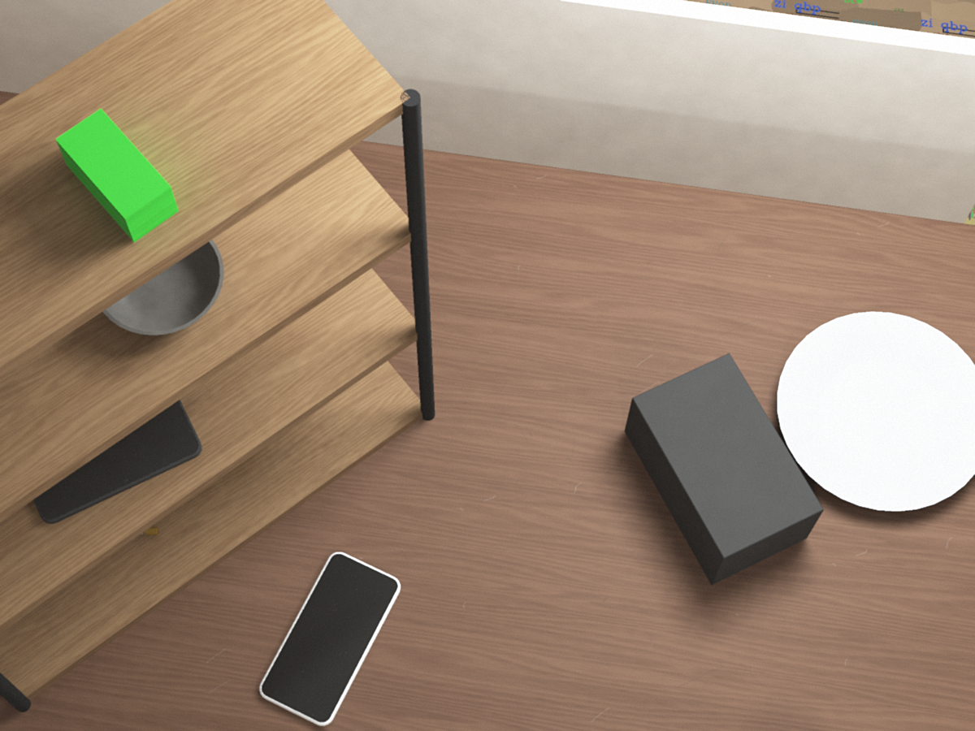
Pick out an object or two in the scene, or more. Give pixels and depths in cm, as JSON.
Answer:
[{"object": "box", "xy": [721, 469], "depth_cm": 164.6}, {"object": "phone", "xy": [330, 638], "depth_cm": 166.0}]

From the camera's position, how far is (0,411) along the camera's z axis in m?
1.323

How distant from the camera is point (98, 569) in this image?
167.9cm

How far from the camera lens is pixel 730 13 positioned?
1842 mm

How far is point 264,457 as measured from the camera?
5.667ft

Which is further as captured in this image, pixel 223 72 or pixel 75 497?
pixel 75 497

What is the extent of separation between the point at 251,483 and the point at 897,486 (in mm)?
650

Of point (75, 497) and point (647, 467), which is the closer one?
point (75, 497)

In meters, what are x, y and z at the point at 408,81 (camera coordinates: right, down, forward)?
(-0.094, -0.338, 2.040)

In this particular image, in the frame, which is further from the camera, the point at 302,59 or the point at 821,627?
the point at 821,627

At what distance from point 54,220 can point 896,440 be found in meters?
0.940

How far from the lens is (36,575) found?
4.834 ft

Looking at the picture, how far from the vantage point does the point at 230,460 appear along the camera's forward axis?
1.517 meters

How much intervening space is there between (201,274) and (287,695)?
476 mm

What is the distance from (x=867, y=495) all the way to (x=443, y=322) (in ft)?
1.543

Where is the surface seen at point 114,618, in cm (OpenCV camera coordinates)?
(-36.1, 24.5, 166.0)

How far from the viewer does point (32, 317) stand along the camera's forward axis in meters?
1.139

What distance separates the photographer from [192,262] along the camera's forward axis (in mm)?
1369
